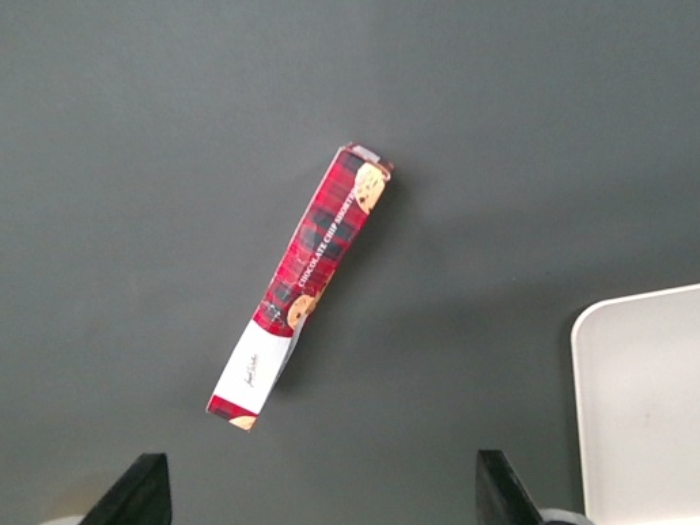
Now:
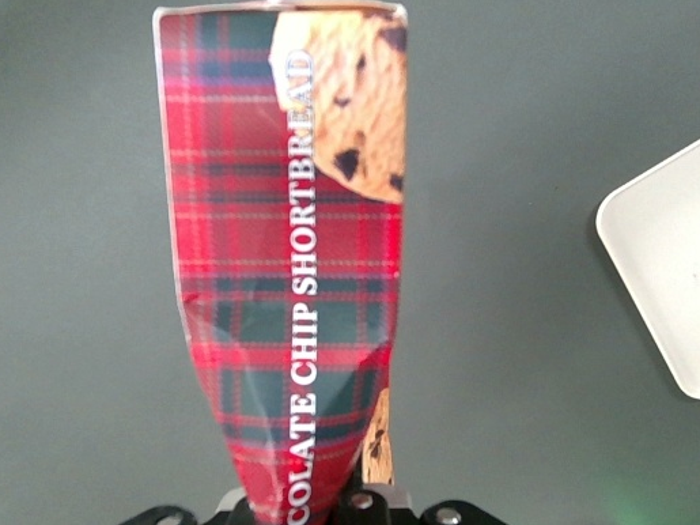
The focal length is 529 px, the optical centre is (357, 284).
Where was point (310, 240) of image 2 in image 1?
moved
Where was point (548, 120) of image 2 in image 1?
[570, 199]
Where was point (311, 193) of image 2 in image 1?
moved
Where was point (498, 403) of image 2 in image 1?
[399, 468]
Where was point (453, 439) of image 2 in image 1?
[338, 488]
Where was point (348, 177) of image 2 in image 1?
moved
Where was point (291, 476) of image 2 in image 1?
moved
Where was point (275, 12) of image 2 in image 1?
moved
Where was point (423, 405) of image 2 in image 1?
[320, 443]
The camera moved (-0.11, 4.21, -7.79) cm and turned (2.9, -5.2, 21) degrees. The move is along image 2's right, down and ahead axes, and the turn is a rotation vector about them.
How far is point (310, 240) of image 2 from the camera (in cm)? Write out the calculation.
Same point in image 1: it moved, so can't triangulate
Estimated depth ≈ 8.2 cm
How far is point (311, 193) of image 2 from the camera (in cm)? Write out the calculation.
Same point in image 1: it moved, so can't triangulate
Estimated depth ≈ 8.1 cm
